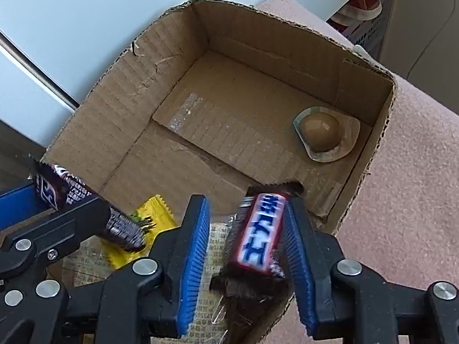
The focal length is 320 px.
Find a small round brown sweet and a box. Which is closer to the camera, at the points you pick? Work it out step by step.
Small round brown sweet: at (320, 130), depth ≈ 20.7 cm
Box: at (195, 109), depth ≈ 24.8 cm
Depths: 20.7 < 24.8
Closer: small round brown sweet
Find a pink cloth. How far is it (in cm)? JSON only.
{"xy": [443, 206], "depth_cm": 18.5}
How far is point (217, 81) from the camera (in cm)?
25.7
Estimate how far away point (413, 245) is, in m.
0.179
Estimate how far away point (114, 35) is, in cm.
21.7
